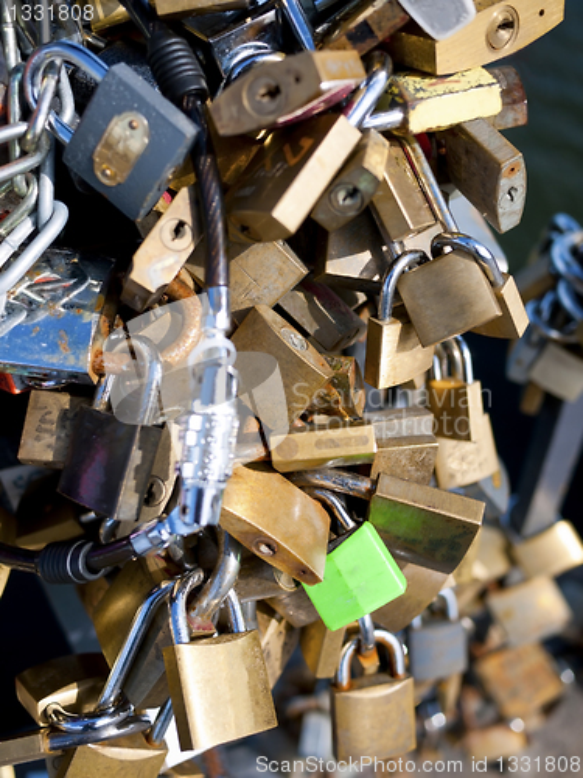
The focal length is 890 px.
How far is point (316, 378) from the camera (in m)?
0.36
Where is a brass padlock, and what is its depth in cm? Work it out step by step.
Position in the image: (215, 677)
Endpoints: (182, 579), (235, 738)
Apparent size = √((235 − 182)² + (738 − 579)²) = 168 px
Actual size ≈ 6.7 cm
Depth = focal length × actual size / apparent size = 890 × 6.7 / 168 = 35.5 cm
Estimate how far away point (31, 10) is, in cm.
36.2
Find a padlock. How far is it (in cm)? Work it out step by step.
Position in the image: (114, 448)
Endpoints: (95, 511), (148, 341)
Apparent size = √((148 − 95)² + (511 − 341)²) = 178 px
Actual size ≈ 6.9 cm
Depth = focal length × actual size / apparent size = 890 × 6.9 / 178 = 34.5 cm
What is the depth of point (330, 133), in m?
0.32
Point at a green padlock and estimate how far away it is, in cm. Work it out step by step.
Position in the image: (353, 571)
Endpoints: (336, 495), (358, 618)
Apparent size = √((358 − 336)² + (618 − 495)²) = 125 px
Actual size ≈ 5.3 cm
Depth = focal length × actual size / apparent size = 890 × 5.3 / 125 = 37.7 cm
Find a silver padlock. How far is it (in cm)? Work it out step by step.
Position in the image: (439, 644)
Endpoints: (428, 680), (453, 592)
Apparent size = √((453 − 428)² + (680 − 592)²) = 91 px
Actual size ≈ 5.3 cm
Depth = focal length × actual size / apparent size = 890 × 5.3 / 91 = 51.8 cm
